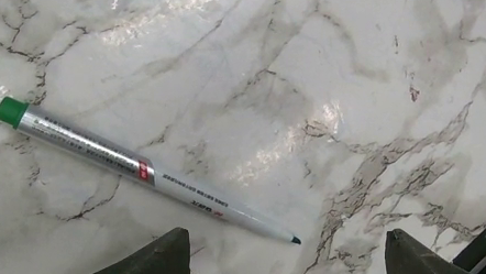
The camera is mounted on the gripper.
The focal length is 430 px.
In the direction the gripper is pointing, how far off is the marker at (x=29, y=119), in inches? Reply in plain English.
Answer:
1.3 inches or so.
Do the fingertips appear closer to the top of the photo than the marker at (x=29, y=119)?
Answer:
No.
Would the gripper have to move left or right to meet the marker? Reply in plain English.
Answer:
Going by the photo, left.
